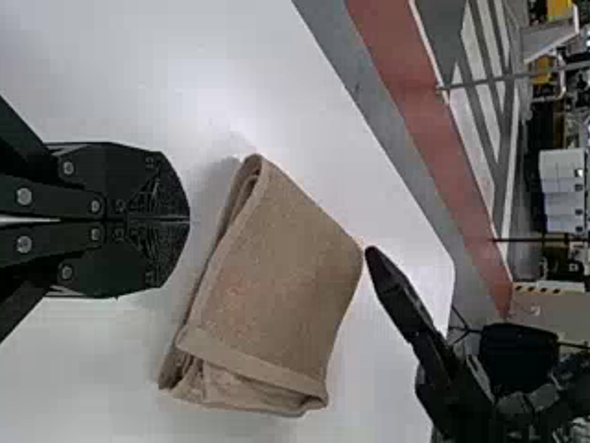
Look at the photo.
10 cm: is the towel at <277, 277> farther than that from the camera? Yes
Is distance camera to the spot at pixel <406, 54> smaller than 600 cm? Yes
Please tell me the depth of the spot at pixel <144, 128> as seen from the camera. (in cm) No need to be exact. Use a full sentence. The spot at pixel <144, 128> has a depth from the camera of 29 cm.
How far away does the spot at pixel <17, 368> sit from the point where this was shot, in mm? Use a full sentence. The spot at pixel <17, 368> is at a depth of 229 mm.
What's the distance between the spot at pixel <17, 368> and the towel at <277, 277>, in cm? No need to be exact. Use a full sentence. The straight-line distance between the spot at pixel <17, 368> and the towel at <277, 277> is 19 cm.
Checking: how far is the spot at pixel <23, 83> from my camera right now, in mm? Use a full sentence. The spot at pixel <23, 83> sits 231 mm from the camera.
